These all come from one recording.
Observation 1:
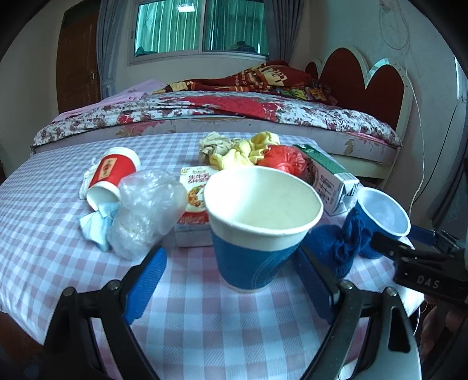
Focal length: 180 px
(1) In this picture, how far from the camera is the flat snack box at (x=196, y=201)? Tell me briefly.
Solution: Roughly 179 millimeters from the viewpoint.
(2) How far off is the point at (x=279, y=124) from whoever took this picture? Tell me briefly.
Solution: The point at (x=279, y=124) sits about 539 millimeters away.
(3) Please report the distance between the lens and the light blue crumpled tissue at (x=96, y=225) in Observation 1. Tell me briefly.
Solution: It's 153 millimeters away.
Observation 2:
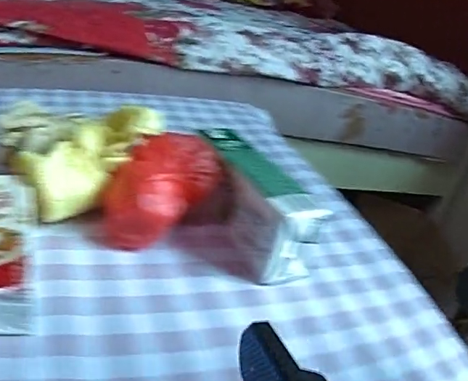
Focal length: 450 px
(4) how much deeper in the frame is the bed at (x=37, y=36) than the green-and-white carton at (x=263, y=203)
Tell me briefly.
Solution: It's 260 millimeters farther away.
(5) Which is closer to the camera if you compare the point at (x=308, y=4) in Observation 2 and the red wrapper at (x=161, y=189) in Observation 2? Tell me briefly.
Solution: Looks like the red wrapper at (x=161, y=189) in Observation 2.
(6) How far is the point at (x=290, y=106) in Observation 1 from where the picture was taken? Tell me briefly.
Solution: Roughly 559 millimeters from the viewpoint.
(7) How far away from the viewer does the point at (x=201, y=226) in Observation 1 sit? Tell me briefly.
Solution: About 155 millimeters.
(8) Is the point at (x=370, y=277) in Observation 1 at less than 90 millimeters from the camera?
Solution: No.
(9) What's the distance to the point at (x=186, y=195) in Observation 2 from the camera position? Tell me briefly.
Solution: Approximately 299 millimeters.
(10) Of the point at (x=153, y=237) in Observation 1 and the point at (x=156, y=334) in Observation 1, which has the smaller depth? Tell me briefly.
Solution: Going with the point at (x=156, y=334) in Observation 1.
